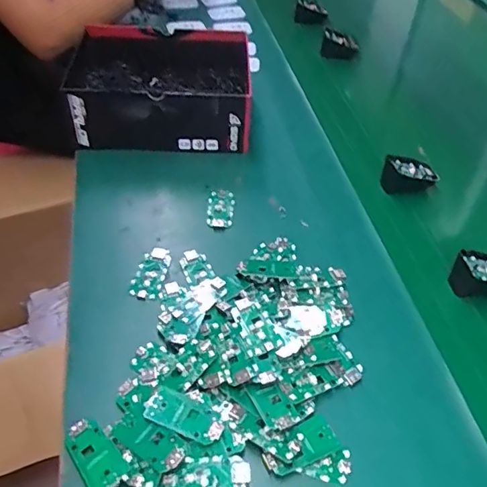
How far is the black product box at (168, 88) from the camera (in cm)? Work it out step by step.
Opposite edges: (62, 86), (251, 91)
Actual size ≈ 26.5 cm
Size in pixels = √((251 − 62)² + (91 − 86)²) = 189 px
Focal length ≈ 510 px
Distance = focal length × actual size ÷ size in pixels = 510 × 26.5 ÷ 189 = 71.5 cm
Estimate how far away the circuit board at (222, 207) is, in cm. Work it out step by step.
Opposite edges: (220, 189), (220, 229)
Actual size ≈ 4.8 cm
Size in pixels = 229 − 189 = 40 px
Distance = focal length × actual size ÷ size in pixels = 510 × 4.8 ÷ 40 = 61.2 cm
